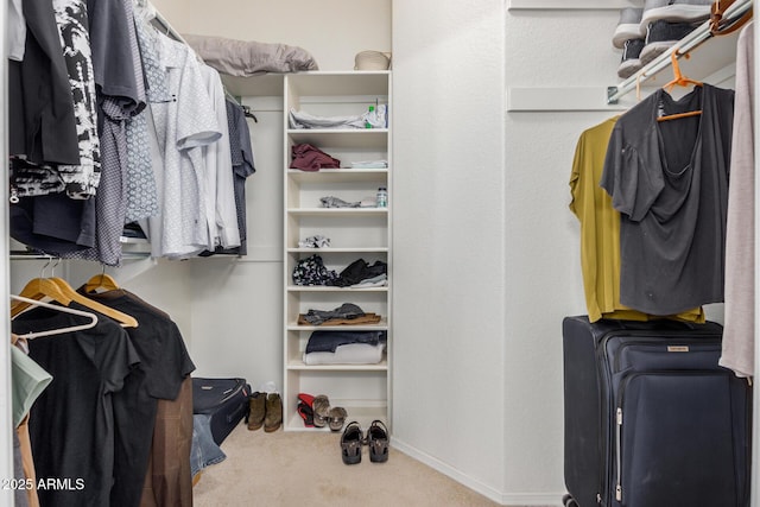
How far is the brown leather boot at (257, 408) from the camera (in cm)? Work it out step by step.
Edge pixels: (258, 391), (253, 431)
Actual size ≈ 22.0 cm
Apparent size = sqrt((258 - 253)^2 + (431 - 391)^2) = 40 px
Focal length ≈ 420 px
Depth = focal length * actual size / apparent size = 420 * 22.0 / 40 = 231.0 cm
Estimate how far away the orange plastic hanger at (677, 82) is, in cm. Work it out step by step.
Edge pixels: (676, 49), (663, 121)
Actual size ≈ 21.6 cm
Apparent size = sqrt((676 - 663)^2 + (121 - 49)^2) = 73 px
Depth = focal length * actual size / apparent size = 420 * 21.6 / 73 = 124.3 cm
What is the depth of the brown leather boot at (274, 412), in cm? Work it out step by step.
Edge pixels: (275, 392), (272, 432)
Actual size ≈ 22.0 cm
Apparent size = sqrt((275 - 272)^2 + (432 - 392)^2) = 40 px
Depth = focal length * actual size / apparent size = 420 * 22.0 / 40 = 231.0 cm
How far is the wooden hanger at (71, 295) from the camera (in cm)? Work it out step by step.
Edge pixels: (11, 309), (137, 321)
Actual size ≈ 34.8 cm
Apparent size = sqrt((137 - 11)^2 + (321 - 309)^2) = 127 px
Depth = focal length * actual size / apparent size = 420 * 34.8 / 127 = 115.1 cm
